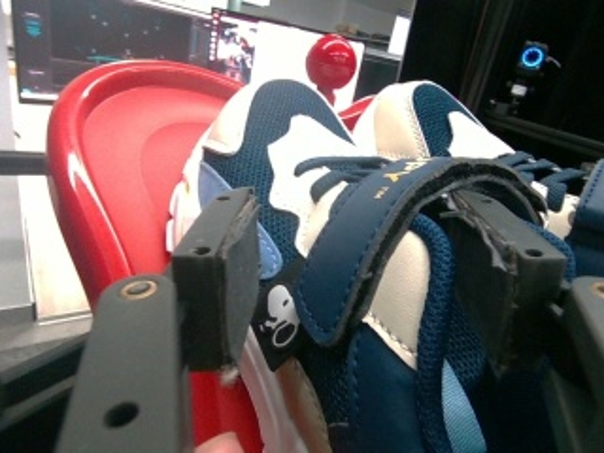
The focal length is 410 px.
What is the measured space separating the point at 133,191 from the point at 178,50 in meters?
1.47

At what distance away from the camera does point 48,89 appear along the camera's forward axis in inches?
49.70

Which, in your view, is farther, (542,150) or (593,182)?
(542,150)

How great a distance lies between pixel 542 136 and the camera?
1178 mm

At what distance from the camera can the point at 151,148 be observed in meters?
0.19

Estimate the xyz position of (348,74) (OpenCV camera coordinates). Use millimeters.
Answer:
(28, -91, 244)

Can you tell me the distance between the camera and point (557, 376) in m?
0.07

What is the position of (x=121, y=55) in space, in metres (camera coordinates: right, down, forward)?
(-0.583, -0.556, 1.350)

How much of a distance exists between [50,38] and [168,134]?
51.39 inches

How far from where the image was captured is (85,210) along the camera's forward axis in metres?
0.15

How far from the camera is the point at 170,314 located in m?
0.07

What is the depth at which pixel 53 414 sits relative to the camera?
67 mm

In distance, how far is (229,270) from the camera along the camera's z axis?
0.263 ft

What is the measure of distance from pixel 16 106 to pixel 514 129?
1.51 metres

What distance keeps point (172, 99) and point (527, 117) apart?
1362 millimetres

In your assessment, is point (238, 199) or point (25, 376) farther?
point (238, 199)

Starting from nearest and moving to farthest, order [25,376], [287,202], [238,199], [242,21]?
[25,376] → [238,199] → [287,202] → [242,21]

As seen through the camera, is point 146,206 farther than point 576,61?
No

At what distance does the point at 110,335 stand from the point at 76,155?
124 millimetres

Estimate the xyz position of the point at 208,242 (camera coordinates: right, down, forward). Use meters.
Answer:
(-0.018, 0.003, 0.081)

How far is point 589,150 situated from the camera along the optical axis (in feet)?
3.48

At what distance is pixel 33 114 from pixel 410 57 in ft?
3.90

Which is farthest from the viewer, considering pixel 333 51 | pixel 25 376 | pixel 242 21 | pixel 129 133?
pixel 242 21
